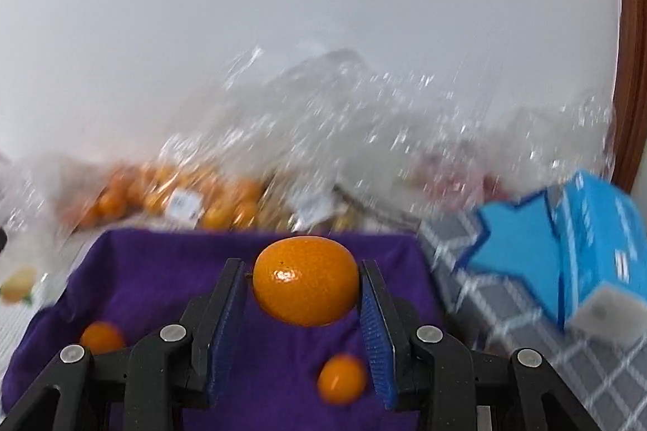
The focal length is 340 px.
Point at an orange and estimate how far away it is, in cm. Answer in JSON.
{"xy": [305, 281], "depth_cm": 10.2}
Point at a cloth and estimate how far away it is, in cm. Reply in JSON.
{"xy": [271, 426], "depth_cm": 18.7}
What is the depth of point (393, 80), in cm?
39.1
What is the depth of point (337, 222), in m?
0.349
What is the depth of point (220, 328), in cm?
8.0
